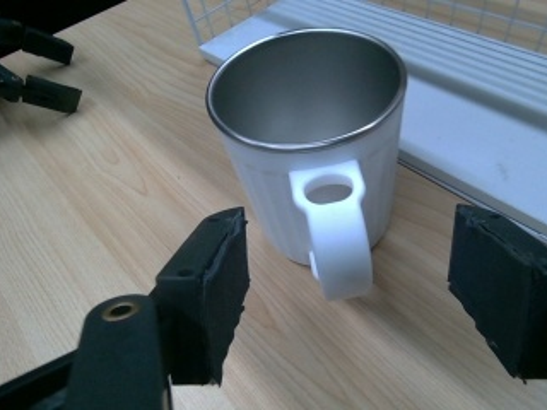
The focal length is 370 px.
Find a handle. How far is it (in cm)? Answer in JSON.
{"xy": [335, 224], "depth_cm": 12.7}
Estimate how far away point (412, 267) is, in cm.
21.3
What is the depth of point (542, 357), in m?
0.073
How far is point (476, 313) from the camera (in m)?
0.089
